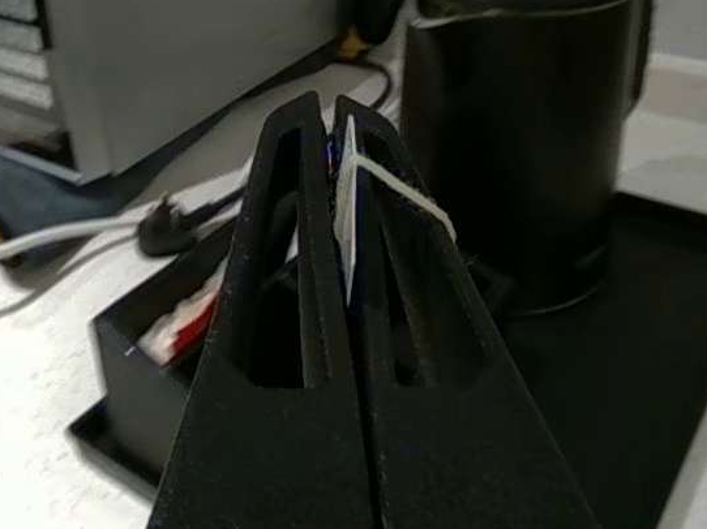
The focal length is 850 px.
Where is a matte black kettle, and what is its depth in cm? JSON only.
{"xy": [528, 39], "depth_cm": 39.6}
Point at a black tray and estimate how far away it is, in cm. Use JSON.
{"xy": [621, 356], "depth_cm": 43.5}
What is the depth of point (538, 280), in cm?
46.0
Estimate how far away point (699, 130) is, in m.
0.641
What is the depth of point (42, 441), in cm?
41.7
